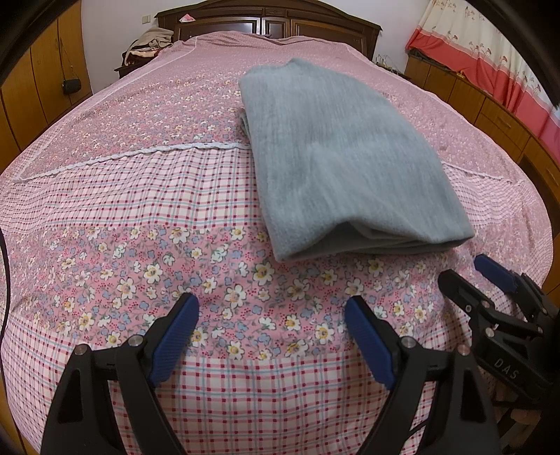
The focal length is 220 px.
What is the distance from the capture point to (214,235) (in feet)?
0.38

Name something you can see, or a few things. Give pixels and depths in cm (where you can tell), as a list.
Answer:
- bedspread [139, 216]: 11.6 cm
- grey pants [343, 164]

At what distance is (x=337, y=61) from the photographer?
63.1cm

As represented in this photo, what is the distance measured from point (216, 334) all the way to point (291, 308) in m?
0.04

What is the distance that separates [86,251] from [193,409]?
0.11 metres

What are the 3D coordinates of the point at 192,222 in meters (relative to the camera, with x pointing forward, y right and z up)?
(0.118, -0.045, 0.010)

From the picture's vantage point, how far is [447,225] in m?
0.11

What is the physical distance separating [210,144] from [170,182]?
5.1 centimetres

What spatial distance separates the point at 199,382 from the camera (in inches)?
3.17

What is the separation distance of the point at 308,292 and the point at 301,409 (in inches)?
2.41

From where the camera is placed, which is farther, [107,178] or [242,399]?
[107,178]

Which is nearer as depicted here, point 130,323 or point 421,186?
point 130,323

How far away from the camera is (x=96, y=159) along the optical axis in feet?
0.49

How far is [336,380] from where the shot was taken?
0.09 m

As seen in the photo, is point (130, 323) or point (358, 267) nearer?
point (130, 323)

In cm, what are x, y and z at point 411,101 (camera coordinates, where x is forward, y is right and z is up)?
(33.3, 31.8, 31.4)

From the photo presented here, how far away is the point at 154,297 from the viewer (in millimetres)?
97

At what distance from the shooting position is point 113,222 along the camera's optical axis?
11.3 centimetres
